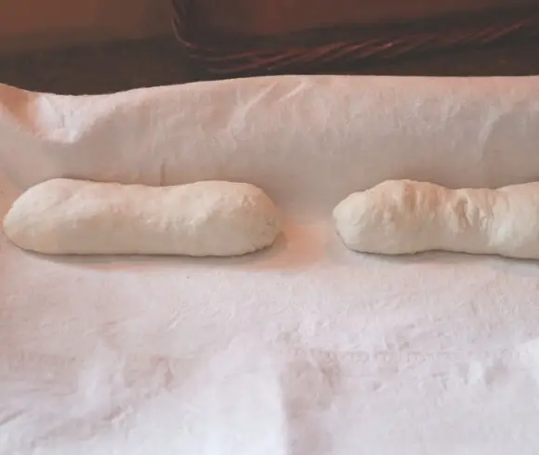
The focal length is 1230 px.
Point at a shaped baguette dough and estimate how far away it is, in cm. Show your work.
Position in the image: (141, 219)
Endpoints: (4, 219), (277, 219)
Size in the image = 277 − 4 = 273 px
True size ≈ 23.5 cm
Depth = focal length × true size / size in the image = 1230 × 23.5 / 273 = 105.9 cm
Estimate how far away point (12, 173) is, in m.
1.09
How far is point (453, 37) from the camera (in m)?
1.21
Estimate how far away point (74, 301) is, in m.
1.04
